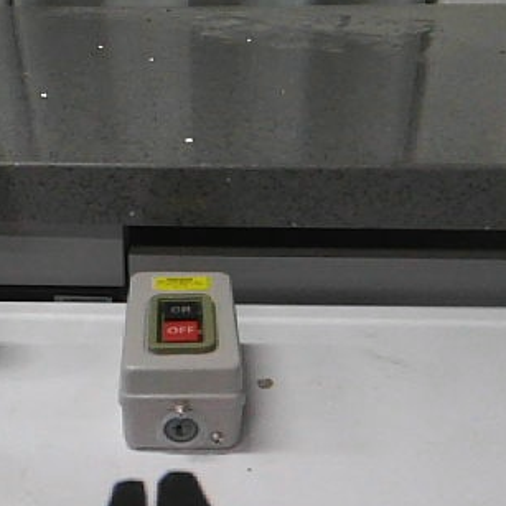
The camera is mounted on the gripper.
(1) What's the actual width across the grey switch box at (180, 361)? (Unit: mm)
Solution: About 55 millimetres
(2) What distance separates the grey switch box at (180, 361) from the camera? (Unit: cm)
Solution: About 37.5 centimetres
